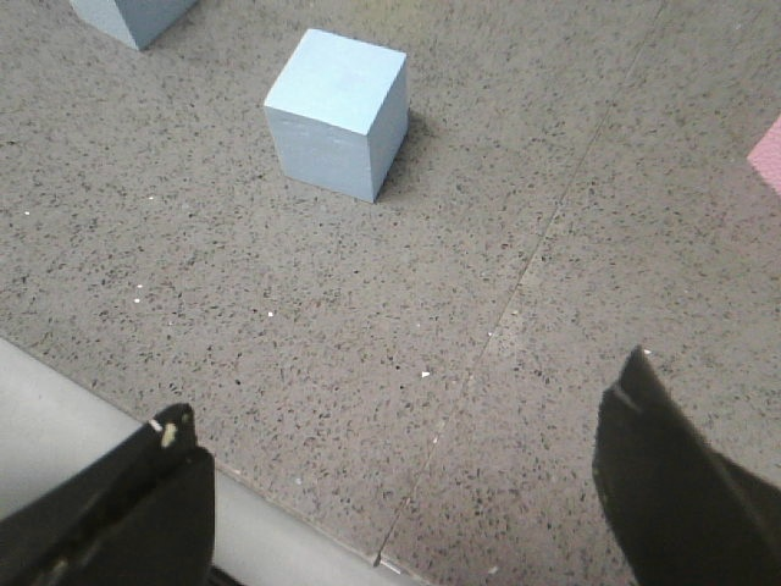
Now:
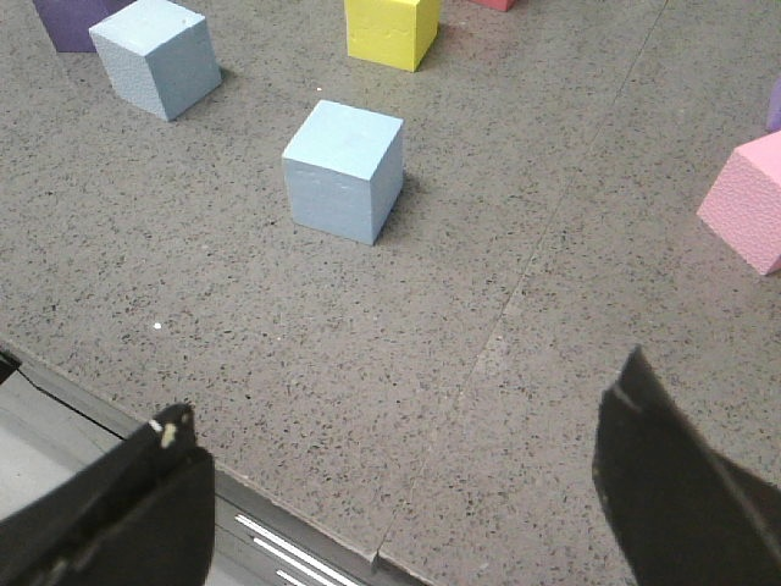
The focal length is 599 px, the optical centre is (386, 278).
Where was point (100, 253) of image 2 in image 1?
[71, 215]
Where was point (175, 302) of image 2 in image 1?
[155, 272]
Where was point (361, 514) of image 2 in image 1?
[362, 513]
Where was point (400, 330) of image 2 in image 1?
[405, 304]
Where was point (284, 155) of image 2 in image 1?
[267, 102]
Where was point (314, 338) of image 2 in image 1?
[309, 314]
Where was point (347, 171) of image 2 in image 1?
[340, 123]
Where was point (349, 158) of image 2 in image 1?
[343, 105]
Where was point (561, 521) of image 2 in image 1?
[578, 522]
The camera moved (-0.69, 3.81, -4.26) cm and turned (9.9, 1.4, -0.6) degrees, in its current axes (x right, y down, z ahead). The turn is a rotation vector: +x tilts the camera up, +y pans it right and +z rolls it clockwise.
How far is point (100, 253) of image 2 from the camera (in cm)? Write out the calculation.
Same point in image 1: (71, 215)
Lens distortion: small
Without the rotation = (71, 215) rotated by (-9.9, -1.4, 0.6) degrees = (53, 315)
Shift in y = 315 − 253 = 62 px
Pixels from centre = 315 − 278 = 37 px
Depth = (focal length × move down − pixels from centre × move ahead) ÷ shift = (599 × 3.81 − 37 × (-4.26)) ÷ 62 = (2282.19 − (-157.62)) ÷ 62 = 2439.81 ÷ 62 = 39.4 cm
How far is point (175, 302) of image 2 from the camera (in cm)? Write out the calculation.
Same point in image 1: (155, 272)
Lens distortion: small
Without the rotation = (155, 272) rotated by (-9.9, -1.4, 0.6) degrees = (134, 374)
Shift in y = 374 − 302 = 72 px
Pixels from centre = 374 − 278 = 96 px
Depth = (focal length × move down − pixels from centre × move ahead) ÷ shift = (599 × 3.81 − 96 × (-4.26)) ÷ 72 = (2282.19 − (-408.96)) ÷ 72 = 2691.15 ÷ 72 = 37.4 cm
